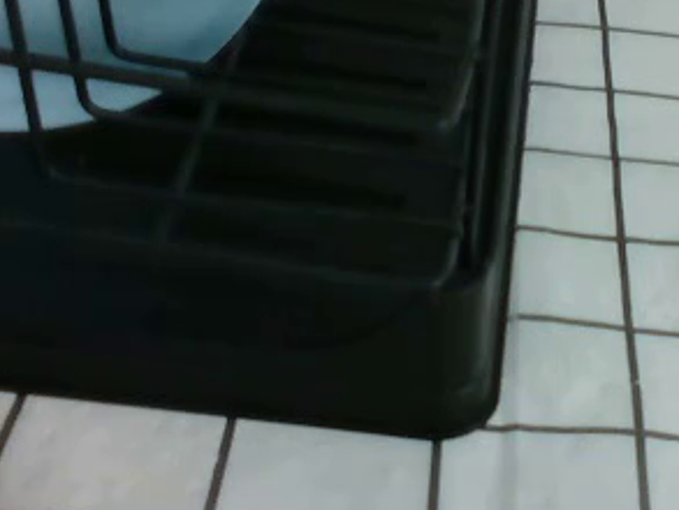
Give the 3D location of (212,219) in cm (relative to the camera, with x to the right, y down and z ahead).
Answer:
(-3.4, -1.0, 38.0)

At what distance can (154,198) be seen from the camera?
0.391m

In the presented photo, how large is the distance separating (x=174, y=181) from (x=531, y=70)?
15.8cm

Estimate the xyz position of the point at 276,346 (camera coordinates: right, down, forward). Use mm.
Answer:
(-16, 23, 355)

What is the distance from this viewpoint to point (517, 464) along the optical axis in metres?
0.358

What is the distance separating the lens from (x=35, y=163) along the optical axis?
16.48 inches

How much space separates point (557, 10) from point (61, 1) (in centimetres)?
22.3

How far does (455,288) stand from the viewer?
1.112ft

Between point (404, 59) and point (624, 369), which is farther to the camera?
point (404, 59)

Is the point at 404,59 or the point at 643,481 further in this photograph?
the point at 404,59

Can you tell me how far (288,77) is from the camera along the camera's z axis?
46.8cm

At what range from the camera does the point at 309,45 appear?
1.590 ft

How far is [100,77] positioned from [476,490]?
14.2 cm

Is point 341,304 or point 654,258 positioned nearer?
point 341,304

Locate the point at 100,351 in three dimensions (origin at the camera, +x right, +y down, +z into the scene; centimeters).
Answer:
(-6.0, 2.5, 36.3)

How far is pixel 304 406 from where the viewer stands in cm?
36.3

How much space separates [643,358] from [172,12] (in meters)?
0.167

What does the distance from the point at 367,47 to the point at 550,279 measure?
0.393ft

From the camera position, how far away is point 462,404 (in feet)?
1.183

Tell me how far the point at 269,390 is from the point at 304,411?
0.011 meters

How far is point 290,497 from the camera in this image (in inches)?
13.69
